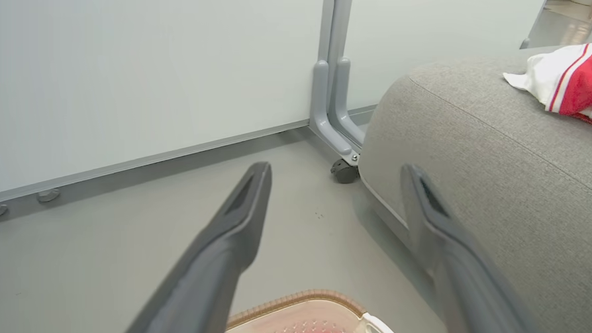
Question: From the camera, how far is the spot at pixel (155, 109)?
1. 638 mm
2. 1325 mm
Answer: 1

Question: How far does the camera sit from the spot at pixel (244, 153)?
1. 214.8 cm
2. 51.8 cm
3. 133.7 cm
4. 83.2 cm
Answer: 4

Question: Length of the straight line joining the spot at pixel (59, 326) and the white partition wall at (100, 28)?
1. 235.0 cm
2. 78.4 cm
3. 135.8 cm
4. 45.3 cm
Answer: 4

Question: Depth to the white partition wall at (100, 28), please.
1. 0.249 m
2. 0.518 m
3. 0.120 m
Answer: 2

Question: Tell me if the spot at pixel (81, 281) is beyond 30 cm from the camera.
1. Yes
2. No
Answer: 1

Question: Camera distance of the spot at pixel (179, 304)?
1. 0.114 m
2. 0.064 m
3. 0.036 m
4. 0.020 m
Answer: 2

